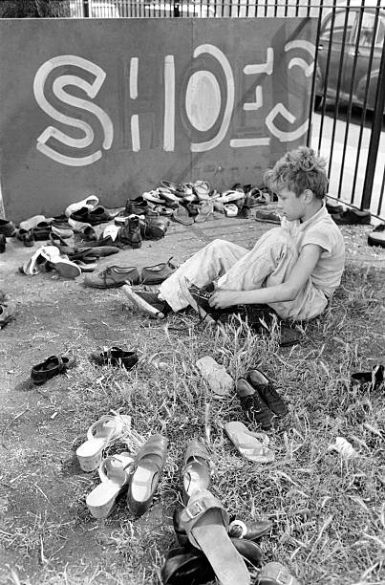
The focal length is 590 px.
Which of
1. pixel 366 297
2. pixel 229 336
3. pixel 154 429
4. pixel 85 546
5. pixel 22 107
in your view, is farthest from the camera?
pixel 22 107

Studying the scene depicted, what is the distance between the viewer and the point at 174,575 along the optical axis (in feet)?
6.67

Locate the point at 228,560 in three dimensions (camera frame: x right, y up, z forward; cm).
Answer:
(12, -91, 202)

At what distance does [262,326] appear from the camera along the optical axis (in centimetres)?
366

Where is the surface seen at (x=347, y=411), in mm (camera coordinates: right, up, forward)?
(759, -583, 2908)

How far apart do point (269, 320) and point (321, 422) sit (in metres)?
0.91

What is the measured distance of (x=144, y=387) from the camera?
3.06 metres

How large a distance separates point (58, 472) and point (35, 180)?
3.66 metres

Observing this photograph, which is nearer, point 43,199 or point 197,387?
point 197,387

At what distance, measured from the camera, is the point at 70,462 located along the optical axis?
2664 millimetres

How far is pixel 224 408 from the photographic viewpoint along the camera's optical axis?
3.00 meters

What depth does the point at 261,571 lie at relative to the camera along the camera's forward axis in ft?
6.75

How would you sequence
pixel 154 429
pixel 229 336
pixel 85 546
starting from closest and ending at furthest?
pixel 85 546
pixel 154 429
pixel 229 336

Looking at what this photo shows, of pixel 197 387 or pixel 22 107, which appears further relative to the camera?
pixel 22 107

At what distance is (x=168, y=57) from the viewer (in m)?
5.80

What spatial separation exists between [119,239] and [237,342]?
215cm

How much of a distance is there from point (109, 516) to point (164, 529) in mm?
233

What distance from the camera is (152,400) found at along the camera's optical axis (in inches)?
119

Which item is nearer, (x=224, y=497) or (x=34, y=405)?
(x=224, y=497)

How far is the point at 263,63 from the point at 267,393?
4303mm

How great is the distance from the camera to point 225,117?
623 cm

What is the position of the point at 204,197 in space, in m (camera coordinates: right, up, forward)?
(0.13, 0.98, 6.11)

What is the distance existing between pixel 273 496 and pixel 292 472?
16cm
